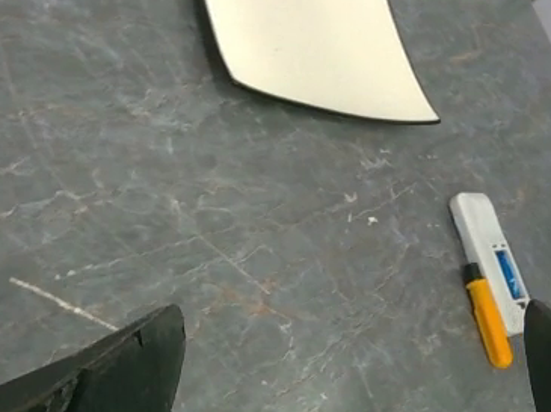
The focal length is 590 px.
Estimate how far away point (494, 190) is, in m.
0.595
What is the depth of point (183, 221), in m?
0.356
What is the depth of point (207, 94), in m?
0.411
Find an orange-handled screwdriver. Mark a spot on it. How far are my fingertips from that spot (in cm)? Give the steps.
Where the fingertips would meet: at (350, 319), depth ≈ 14.9 cm
Orange-handled screwdriver: at (479, 292), depth ≈ 48.8 cm
Ahead = object depth - fingertip depth = 48.8 - 14.9 = 33.9 cm
Right of the fingertips ≈ 10.1 cm
Down from the fingertips ≈ 2.2 cm
Straight-line distance = sqrt(ahead^2 + right^2 + down^2) = sqrt(33.9^2 + 10.1^2 + 2.2^2) = 35.4 cm
